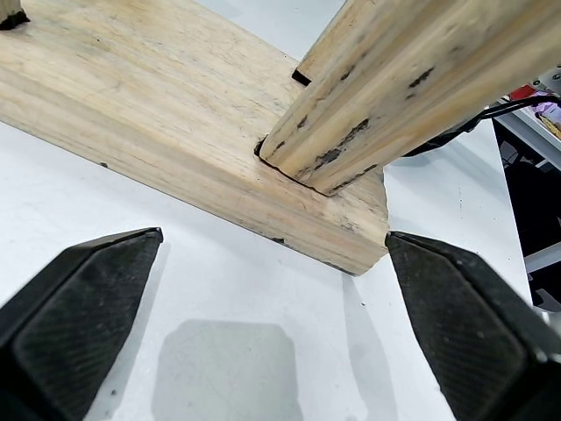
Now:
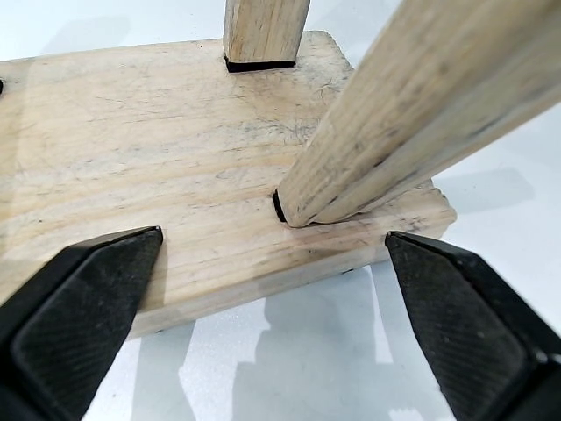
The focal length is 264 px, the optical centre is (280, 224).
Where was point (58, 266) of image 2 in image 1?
on the gripper
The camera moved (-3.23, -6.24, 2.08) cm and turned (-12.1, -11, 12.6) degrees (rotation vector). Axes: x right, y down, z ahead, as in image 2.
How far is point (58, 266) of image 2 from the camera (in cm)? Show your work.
In image 1: it moves with the camera, so can't triangulate
Depth ≈ 6.1 cm
